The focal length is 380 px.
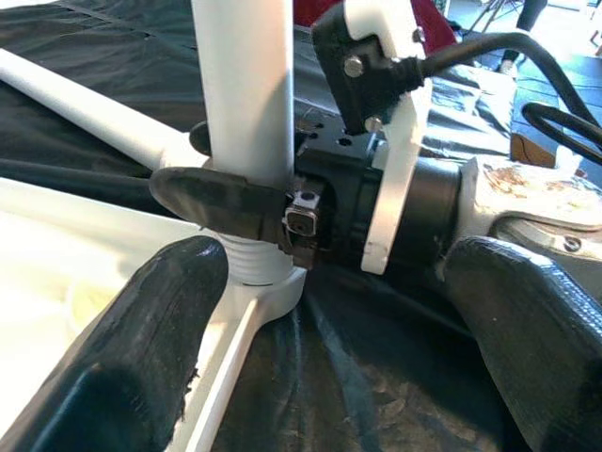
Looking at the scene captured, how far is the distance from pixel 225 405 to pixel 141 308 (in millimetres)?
120

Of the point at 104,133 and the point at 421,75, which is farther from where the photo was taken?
the point at 104,133

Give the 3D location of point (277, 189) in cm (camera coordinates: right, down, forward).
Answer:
(-1.0, -1.3, 14.5)

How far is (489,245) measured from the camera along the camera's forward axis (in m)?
0.09

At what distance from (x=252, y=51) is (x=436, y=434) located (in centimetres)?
17.6

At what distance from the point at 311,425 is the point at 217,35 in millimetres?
162

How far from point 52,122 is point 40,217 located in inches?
4.69

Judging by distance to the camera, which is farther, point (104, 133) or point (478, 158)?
point (104, 133)

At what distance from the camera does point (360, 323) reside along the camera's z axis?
0.21 m

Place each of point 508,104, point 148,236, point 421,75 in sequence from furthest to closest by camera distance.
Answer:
point 508,104 → point 148,236 → point 421,75

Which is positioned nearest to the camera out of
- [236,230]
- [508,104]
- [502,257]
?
[502,257]

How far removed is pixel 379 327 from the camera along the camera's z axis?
0.21 m

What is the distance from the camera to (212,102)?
5.39 inches

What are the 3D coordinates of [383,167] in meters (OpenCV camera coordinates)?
(0.029, -0.021, 0.139)

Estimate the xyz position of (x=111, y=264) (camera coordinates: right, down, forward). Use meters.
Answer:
(-0.105, 0.022, 0.207)

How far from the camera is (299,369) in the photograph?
18.8cm

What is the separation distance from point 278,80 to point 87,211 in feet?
0.50

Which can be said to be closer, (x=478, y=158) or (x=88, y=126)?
(x=478, y=158)

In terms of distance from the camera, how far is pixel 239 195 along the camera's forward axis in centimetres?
14.3

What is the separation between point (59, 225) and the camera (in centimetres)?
22.3

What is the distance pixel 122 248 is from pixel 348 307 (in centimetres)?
13.1

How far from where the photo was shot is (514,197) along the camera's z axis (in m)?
0.13

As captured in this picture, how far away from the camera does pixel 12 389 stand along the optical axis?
157 mm
